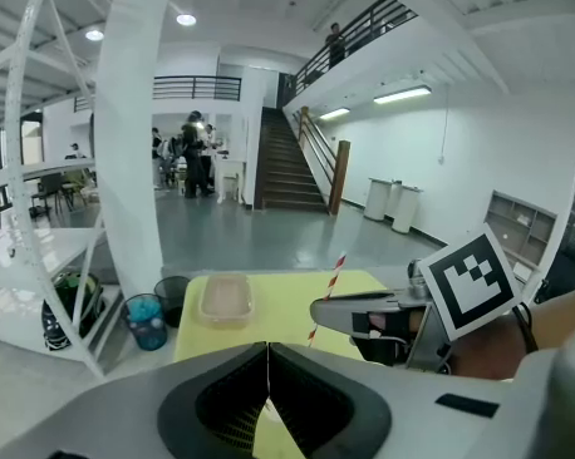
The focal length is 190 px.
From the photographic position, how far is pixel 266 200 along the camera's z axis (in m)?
3.169

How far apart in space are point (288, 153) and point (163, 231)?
327.3 cm

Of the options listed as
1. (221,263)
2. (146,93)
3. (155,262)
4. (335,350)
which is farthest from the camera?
(221,263)

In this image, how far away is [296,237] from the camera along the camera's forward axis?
6.944ft

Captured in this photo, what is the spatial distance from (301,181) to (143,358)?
141.73 inches

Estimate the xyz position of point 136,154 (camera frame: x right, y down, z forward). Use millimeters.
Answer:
(-752, -398, 761)

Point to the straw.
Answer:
[338,267]

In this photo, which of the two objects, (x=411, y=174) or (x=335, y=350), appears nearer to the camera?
(x=335, y=350)

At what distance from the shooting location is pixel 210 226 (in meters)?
2.138

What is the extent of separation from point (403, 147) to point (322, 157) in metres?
1.634

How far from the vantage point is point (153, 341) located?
2.749ft

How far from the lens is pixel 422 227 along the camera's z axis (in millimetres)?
2938

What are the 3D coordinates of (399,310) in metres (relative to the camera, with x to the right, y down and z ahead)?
(0.098, 0.067, 0.144)

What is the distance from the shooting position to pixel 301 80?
4.483 metres

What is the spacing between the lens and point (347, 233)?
8.086 feet

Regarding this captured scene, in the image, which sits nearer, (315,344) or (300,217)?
(315,344)

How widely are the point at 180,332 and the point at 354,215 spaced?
142.06 inches

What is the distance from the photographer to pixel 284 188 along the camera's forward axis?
3.468 metres
